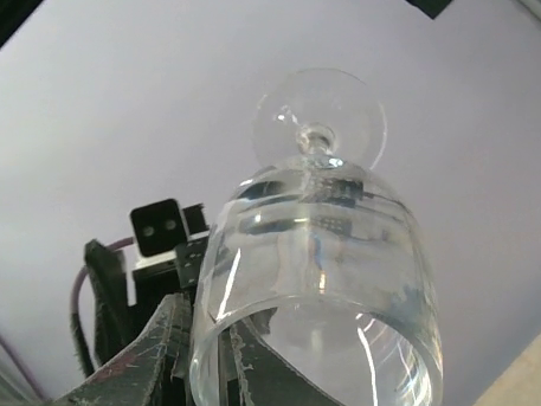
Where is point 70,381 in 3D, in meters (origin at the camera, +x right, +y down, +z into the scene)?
(-0.330, 0.295, 0.799)

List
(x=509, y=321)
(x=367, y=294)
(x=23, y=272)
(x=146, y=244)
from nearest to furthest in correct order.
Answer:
1. (x=367, y=294)
2. (x=146, y=244)
3. (x=23, y=272)
4. (x=509, y=321)

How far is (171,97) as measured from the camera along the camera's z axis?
32.37 inches

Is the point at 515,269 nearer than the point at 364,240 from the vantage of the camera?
No

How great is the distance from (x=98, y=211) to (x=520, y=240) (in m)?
0.679

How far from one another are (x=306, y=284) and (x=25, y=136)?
2.660 feet

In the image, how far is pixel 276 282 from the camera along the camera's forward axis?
0.388 ft

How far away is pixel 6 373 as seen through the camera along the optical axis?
0.782 meters

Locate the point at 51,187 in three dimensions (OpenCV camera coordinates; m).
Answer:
(-0.358, -0.025, 0.806)

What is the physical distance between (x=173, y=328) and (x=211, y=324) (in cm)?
1.1

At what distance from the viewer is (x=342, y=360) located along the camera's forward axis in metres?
0.143

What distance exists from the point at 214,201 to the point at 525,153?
0.499 metres

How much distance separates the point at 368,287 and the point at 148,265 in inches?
11.14

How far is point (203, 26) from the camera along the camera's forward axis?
2.716 ft

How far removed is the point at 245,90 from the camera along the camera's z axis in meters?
0.830

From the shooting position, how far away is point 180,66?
82.4 centimetres

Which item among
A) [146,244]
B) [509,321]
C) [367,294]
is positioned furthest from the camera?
[509,321]

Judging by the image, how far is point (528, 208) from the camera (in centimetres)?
85.8

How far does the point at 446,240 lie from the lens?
2.779 feet

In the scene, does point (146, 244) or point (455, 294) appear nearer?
point (146, 244)

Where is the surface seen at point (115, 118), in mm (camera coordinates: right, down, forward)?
(-251, -135, 815)

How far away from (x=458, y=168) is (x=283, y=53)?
333 mm
